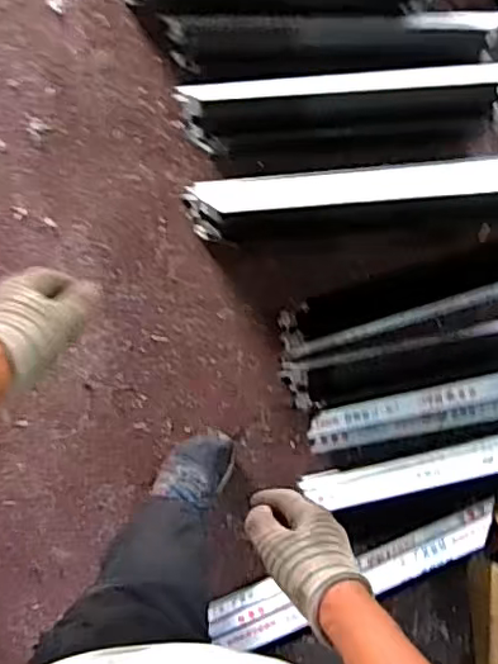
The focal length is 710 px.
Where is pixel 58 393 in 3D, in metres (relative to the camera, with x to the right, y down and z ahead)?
(-0.364, 0.119, 1.361)

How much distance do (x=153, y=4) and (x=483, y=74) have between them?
0.595 meters

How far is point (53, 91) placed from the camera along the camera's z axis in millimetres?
1349

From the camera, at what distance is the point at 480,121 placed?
4.200 feet

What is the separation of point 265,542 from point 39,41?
1.109m

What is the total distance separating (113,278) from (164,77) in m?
0.379

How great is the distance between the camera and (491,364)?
143.2 cm

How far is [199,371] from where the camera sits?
4.526ft

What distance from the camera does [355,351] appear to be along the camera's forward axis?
1.358m

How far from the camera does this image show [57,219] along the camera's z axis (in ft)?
4.436

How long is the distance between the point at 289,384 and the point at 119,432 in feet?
1.122

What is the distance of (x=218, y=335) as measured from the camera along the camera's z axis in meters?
1.382

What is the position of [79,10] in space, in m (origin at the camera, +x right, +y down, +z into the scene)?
(-0.311, -0.586, 1.344)

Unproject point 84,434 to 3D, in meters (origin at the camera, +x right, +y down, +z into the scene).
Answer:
(-0.319, 0.199, 1.370)

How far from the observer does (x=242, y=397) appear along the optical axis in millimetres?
1389

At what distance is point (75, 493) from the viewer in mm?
1376

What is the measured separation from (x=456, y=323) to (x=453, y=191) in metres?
0.257

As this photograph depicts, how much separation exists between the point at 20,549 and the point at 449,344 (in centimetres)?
93.4
